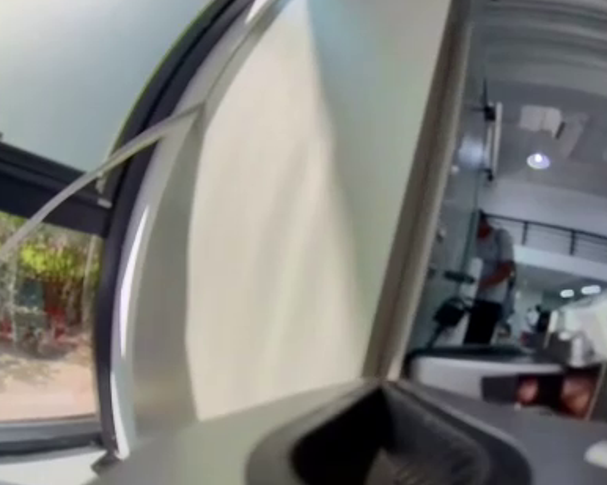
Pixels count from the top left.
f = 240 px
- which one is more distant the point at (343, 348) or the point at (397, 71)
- The point at (397, 71).
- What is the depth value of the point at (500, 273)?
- 150 cm.
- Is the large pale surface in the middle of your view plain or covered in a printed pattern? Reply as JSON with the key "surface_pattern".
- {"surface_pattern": "plain"}
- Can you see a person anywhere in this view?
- Yes, someone is standing in the background on the right side.
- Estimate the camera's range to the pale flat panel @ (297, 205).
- 19 cm.
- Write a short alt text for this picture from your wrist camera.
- A tilted, blurry indoor view shows a pale wall between a window on the left and a room with a standing person on the right.
